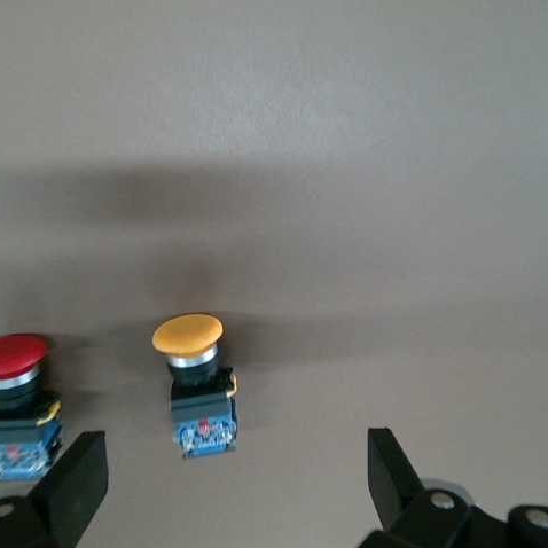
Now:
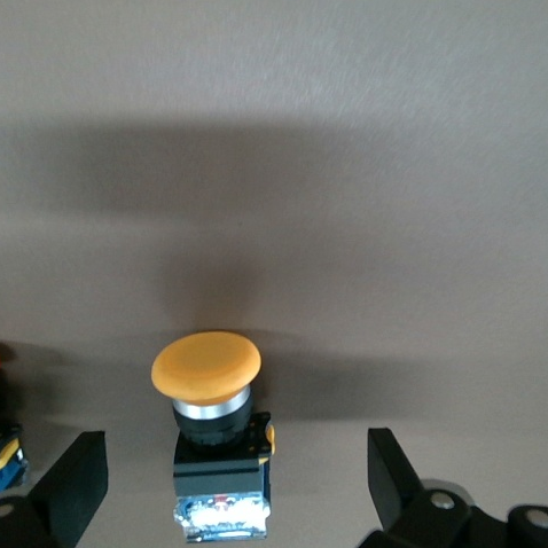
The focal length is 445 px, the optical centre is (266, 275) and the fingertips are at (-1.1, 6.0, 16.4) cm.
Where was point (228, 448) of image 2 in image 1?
[206, 387]
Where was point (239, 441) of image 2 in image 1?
[213, 383]
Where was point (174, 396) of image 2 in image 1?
[168, 351]
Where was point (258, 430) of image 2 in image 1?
[225, 377]
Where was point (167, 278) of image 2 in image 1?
[158, 279]
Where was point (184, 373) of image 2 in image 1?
[174, 337]
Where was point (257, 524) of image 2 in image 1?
[229, 440]
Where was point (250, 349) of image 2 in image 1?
[215, 321]
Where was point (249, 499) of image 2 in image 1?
[222, 421]
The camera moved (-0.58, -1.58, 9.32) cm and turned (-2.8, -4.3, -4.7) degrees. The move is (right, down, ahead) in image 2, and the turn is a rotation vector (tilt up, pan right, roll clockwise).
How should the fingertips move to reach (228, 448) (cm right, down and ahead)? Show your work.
In image 1: (206, 387)
Lens distortion: small
Corrected for the turn = (206, 387) rotated by (2.8, 4.3, 4.7) degrees = (232, 360)
Shift in y = 360 - 448 = -88 px
Pixels from centre = 360 - 275 = 85 px
Depth = (focal length * move down - pixels from centre * move ahead) / shift = (445 * (-1.58) - 85 * 9.32) / (-88) = (-703.1 - 792.2) / (-88) = -1495.3 / (-88) = 17.0 cm
Right of the camera = (x - centre x) * depth / focal length = (228 - 266) * 17.0 / 445 = -1.5 cm
Down from the camera = (y - centre y) * depth / focal length = (448 - 275) * 17.0 / 445 = 6.6 cm
Offset = (right, down, depth) - fingertips = (-1.5, 6.6, 17.0) - (-1.1, 6.0, 16.4) = (-0.4, 0.6, 0.6) cm
Between the fingers? maybe
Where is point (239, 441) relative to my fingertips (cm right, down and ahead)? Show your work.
In image 1: (213, 383)
Lens distortion: small
Corrected for the turn = (213, 383) rotated by (2.8, 4.3, 4.7) degrees = (239, 356)
Shift in y = 356 - 441 = -85 px
Pixels from centre = 356 - 275 = 81 px
Depth = (focal length * move down - pixels from centre * move ahead) / shift = (445 * (-1.58) - 81 * 9.32) / (-85) = (-703.1 - 754.92) / (-85) = -1458.02 / (-85) = 17.2 cm
Right of the camera = (x - centre x) * depth / focal length = (239 - 266) * 17.2 / 445 = -1.0 cm
Down from the camera = (y - centre y) * depth / focal length = (441 - 275) * 17.2 / 445 = 6.4 cm
Offset = (right, down, depth) - fingertips = (-1.0, 6.4, 17.2) - (-1.1, 6.0, 16.4) = (0.1, 0.4, 0.8) cm
Between the fingers? maybe
